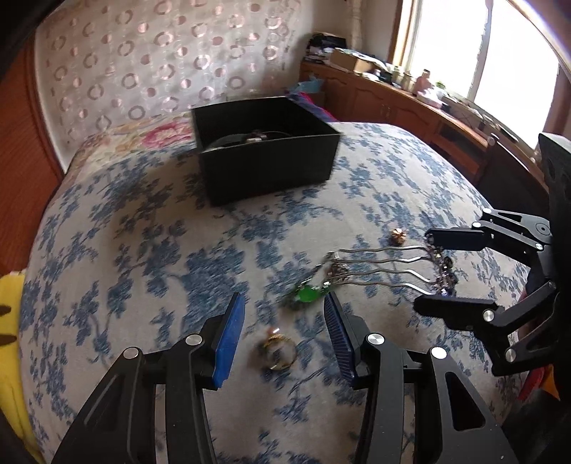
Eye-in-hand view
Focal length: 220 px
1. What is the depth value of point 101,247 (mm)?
151
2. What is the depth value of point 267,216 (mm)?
187
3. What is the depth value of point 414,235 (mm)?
190
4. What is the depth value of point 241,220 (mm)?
182
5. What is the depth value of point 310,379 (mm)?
112
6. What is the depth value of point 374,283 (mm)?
155
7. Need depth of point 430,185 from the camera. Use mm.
254
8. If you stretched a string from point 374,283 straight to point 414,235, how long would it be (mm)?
79
